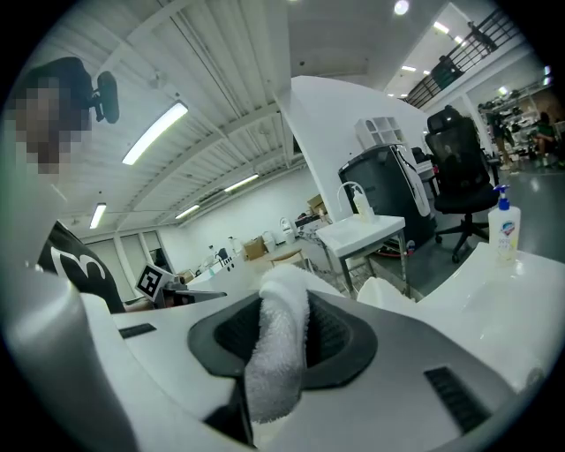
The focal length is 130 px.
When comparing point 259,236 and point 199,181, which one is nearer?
point 199,181

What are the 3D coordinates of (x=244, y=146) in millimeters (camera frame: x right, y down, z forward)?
(-940, -1872, 2854)

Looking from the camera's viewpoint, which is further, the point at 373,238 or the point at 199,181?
the point at 199,181

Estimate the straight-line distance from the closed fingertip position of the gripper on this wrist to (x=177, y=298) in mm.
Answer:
237

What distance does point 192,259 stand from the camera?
5290 millimetres

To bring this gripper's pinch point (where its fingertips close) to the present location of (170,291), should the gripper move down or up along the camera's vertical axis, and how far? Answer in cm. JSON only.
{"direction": "down", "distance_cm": 7.6}

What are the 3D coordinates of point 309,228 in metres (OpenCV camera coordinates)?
(0.328, 0.042, 1.710)

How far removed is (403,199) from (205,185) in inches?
187.35

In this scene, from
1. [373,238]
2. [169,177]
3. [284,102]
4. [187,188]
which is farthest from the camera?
[187,188]

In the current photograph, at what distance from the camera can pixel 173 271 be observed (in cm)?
422.9

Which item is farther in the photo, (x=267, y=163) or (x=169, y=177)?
(x=267, y=163)

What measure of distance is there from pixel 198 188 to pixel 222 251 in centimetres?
243.6

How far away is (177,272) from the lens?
4.358m

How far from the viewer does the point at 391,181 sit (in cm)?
96.1

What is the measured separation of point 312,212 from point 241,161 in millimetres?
2430

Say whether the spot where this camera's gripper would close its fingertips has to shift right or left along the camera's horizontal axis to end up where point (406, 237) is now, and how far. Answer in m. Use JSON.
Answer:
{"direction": "right", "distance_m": 1.136}

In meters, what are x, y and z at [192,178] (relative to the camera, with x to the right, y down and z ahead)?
(-2.462, -1.249, 3.071)

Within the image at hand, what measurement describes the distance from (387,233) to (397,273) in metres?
0.525

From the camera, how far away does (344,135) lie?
6.925 feet

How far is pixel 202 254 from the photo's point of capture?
18.160ft

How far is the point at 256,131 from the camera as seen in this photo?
8.094 ft

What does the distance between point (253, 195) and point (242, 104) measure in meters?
3.747

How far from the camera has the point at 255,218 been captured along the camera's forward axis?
210.46 inches

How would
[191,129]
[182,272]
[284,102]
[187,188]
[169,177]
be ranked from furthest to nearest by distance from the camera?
[182,272] > [187,188] > [169,177] > [191,129] > [284,102]

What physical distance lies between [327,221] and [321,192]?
0.397 metres

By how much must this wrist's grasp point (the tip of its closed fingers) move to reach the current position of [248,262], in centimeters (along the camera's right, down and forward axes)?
(-133.3, 136.0, 469.1)

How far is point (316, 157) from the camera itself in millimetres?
1453
